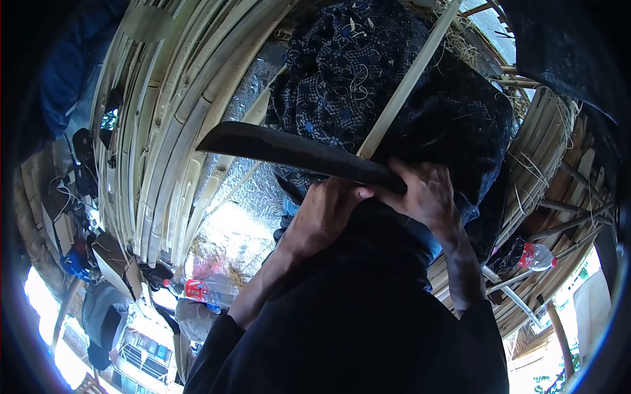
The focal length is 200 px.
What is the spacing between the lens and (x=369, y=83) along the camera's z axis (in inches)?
9.25

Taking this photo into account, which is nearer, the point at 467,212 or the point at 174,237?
the point at 467,212

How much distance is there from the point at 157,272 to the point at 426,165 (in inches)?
37.78

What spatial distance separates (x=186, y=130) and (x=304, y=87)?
0.872ft

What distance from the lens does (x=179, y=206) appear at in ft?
1.42

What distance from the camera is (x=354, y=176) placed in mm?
269

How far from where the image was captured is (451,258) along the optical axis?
279 millimetres

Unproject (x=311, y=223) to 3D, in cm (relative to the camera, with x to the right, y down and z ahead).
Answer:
(-1.3, 2.6, 26.3)

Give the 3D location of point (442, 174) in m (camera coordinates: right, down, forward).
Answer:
(0.182, -0.043, 0.262)

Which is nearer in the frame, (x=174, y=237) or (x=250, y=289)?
(x=250, y=289)

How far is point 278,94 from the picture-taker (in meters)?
0.30

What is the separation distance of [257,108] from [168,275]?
0.75m

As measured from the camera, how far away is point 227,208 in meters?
0.46

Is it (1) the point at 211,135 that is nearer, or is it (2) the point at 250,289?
(1) the point at 211,135

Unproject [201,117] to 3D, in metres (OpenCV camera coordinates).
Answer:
(-0.236, -0.171, 0.322)

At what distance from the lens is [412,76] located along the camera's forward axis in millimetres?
224

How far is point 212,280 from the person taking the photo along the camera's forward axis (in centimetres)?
65.0

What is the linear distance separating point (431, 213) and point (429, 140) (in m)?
0.12

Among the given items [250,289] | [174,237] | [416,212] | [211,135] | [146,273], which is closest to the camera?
[211,135]

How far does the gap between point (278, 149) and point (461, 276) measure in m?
0.36

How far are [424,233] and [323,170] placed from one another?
215 mm

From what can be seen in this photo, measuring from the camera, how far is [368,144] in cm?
26.2

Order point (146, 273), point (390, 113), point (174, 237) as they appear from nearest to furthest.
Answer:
1. point (390, 113)
2. point (174, 237)
3. point (146, 273)
